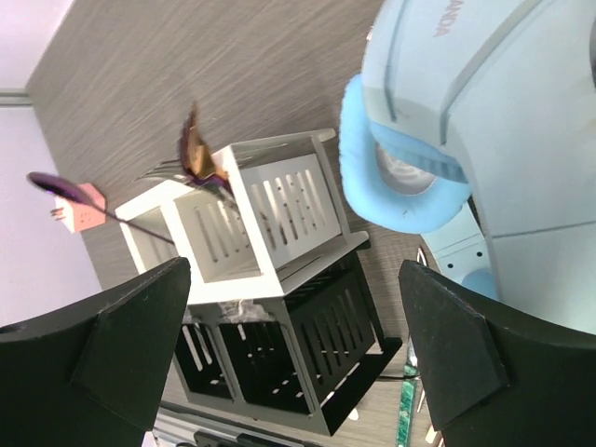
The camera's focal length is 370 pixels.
> Left or right of the gripper: the purple spoon at (57,185)?
Left.
> how far forward along the gripper's pointing direction is the purple spoon at (57,185) relative to the finger tips
143 mm.
